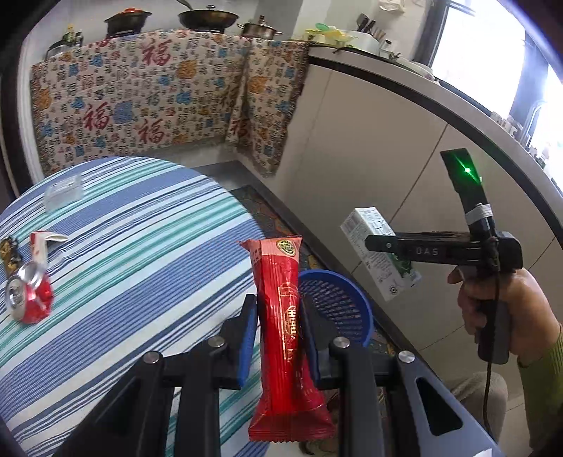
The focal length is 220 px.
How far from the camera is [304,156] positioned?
76.1 centimetres

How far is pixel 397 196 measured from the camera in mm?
527

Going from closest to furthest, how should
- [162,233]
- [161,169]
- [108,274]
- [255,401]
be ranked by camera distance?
[255,401] → [108,274] → [162,233] → [161,169]

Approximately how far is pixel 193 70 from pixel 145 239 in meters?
0.780

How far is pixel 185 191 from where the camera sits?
343mm

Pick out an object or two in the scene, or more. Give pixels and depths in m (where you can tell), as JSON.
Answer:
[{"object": "window", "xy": [492, 60]}, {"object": "crushed can", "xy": [30, 296]}, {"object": "red wrapper", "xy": [287, 338], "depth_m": 0.097}]

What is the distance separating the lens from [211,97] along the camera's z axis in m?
0.751

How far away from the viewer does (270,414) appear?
0.077 m

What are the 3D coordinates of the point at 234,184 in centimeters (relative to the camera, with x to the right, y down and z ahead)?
(-23.3, -32.3, 115.3)

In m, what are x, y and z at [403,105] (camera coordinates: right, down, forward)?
(0.335, -0.360, 0.407)

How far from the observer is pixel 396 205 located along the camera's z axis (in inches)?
21.23

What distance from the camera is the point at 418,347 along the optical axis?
1.874 ft

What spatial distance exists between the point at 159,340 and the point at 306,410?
166 mm

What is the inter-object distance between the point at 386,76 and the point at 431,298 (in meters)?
0.649

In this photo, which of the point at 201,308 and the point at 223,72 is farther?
the point at 223,72

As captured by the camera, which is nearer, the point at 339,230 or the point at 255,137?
the point at 339,230

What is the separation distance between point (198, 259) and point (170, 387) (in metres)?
0.210

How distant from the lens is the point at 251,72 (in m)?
0.696
